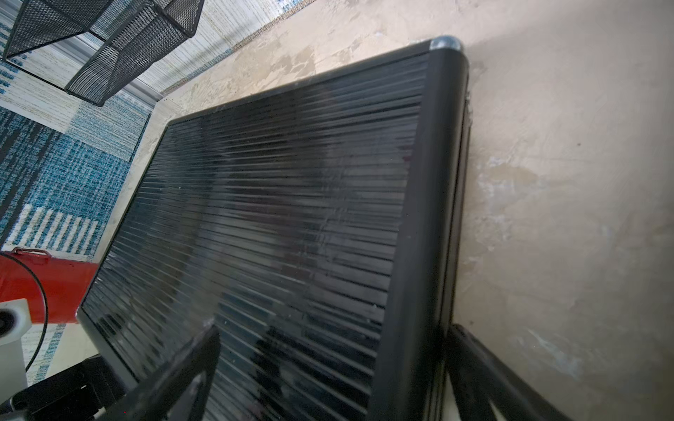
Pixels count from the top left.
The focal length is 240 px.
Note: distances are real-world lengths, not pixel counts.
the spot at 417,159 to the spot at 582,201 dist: 8.8 cm
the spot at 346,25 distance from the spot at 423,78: 19.6 cm
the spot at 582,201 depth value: 11.5 cm
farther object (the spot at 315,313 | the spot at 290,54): the spot at 290,54
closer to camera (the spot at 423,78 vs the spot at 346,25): the spot at 423,78
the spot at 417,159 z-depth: 10.1 cm
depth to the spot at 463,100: 11.1 cm
